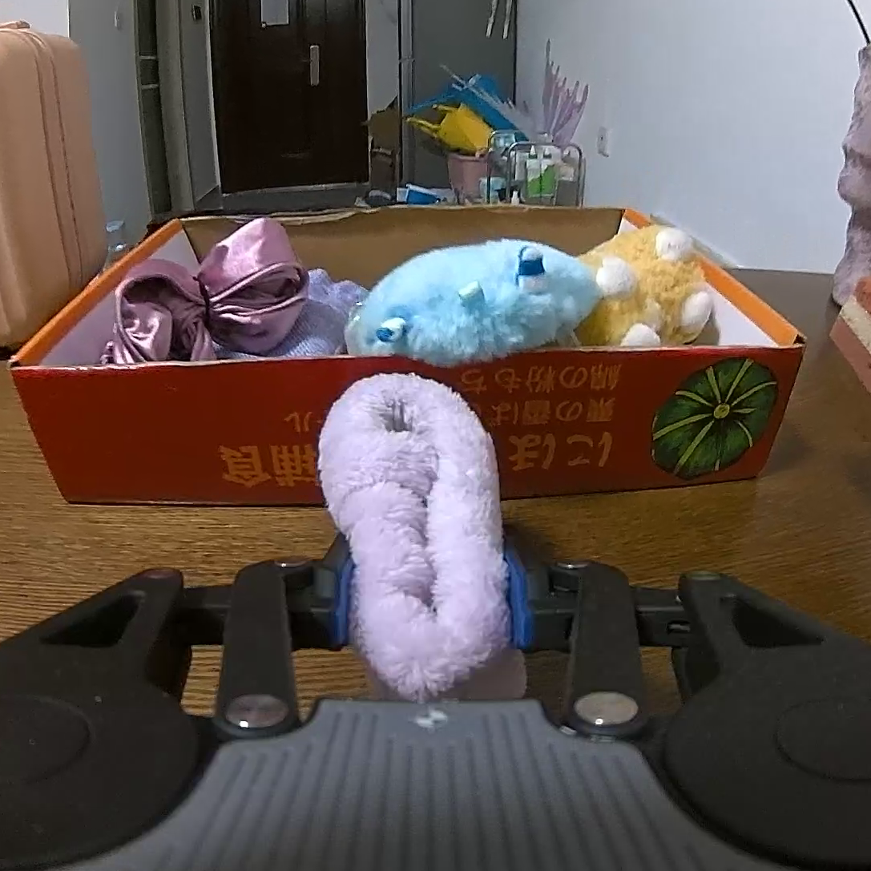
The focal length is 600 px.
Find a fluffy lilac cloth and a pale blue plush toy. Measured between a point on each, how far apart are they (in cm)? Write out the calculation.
Fluffy lilac cloth: pixel (407, 460), depth ≈ 14.2 cm
Pale blue plush toy: pixel (461, 304), depth ≈ 18.5 cm
Gap in the image plane ≈ 4.6 cm
Depth gap = 18.5 - 14.2 = 4.3 cm
Distance = √(gap in the image plane² + depth gap²) = √(4.6² + 4.3²) = 6.3 cm
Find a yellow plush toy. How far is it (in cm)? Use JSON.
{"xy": [657, 300], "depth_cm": 25.3}
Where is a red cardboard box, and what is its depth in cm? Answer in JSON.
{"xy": [572, 420], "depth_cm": 22.2}
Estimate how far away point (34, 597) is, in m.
0.18
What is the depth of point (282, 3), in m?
3.72
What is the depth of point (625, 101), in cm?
144.9
